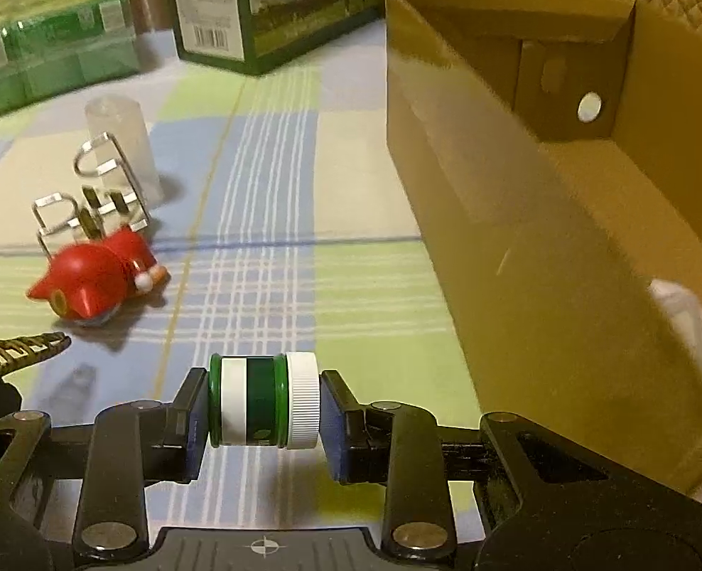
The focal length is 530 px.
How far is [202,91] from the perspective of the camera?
1.605ft

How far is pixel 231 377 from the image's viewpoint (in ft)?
0.446

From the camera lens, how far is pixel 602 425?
0.128 metres

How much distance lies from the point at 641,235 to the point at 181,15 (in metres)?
0.495

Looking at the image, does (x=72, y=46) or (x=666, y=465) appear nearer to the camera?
(x=666, y=465)

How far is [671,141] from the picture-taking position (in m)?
0.343

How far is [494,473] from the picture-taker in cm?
8.3

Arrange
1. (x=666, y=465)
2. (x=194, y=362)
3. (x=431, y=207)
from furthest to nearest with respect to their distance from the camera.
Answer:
(x=431, y=207) → (x=194, y=362) → (x=666, y=465)

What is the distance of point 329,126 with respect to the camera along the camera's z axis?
43.3 centimetres

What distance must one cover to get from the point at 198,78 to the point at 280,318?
1.148 feet

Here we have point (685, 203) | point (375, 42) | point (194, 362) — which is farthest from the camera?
point (375, 42)

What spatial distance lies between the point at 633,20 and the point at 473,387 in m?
0.322

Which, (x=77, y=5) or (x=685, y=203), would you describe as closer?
(x=685, y=203)

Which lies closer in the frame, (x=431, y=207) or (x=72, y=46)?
(x=431, y=207)

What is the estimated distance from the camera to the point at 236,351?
10.39 inches

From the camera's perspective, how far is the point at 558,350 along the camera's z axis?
15.4 cm

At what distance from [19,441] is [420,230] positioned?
282 mm

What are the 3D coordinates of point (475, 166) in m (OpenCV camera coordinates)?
(0.052, -0.047, 0.209)

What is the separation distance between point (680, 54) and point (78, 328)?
0.441 m

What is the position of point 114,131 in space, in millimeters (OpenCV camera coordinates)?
(-150, -99, 307)

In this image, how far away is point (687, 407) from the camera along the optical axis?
3.66 inches

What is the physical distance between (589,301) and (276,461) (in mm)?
147

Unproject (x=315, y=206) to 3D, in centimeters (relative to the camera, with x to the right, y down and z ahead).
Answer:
(-2.3, -5.2, 35.2)
